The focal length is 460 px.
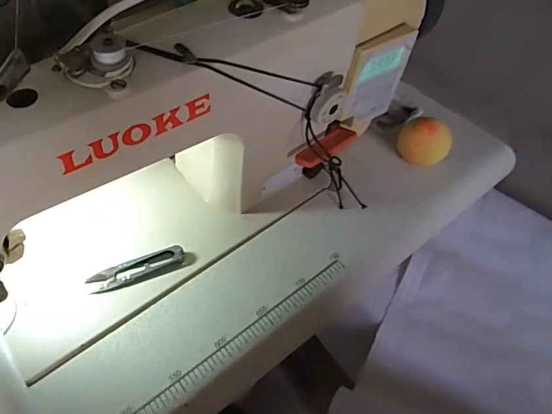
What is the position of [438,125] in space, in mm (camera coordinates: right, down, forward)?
(181, -97, 564)

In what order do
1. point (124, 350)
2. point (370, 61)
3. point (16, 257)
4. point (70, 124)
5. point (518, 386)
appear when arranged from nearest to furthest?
point (70, 124) < point (16, 257) < point (124, 350) < point (370, 61) < point (518, 386)

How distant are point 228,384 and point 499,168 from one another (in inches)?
17.31

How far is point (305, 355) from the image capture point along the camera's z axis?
3.736 ft

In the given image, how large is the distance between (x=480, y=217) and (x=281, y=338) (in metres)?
0.469

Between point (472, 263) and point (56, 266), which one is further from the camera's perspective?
point (472, 263)

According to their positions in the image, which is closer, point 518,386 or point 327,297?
point 327,297

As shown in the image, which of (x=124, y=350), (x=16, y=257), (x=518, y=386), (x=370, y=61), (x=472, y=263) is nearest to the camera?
(x=16, y=257)

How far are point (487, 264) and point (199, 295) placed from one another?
49.4 cm

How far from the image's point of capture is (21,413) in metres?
0.351

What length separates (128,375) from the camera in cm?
39.9

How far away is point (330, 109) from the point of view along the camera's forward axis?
447mm

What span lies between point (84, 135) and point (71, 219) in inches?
8.14

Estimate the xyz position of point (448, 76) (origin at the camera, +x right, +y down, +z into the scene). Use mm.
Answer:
(377, -298, 1098)

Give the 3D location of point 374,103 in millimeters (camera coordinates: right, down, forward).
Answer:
(108, -120, 540)

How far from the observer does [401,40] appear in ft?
1.577

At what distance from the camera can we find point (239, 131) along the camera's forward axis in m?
0.411

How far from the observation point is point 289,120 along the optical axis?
463mm

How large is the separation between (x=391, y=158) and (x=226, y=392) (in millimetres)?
359

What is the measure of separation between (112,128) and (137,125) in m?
0.020

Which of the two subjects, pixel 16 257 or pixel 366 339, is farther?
pixel 366 339

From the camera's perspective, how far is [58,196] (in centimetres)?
32.0

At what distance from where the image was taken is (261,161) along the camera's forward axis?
47.8 centimetres
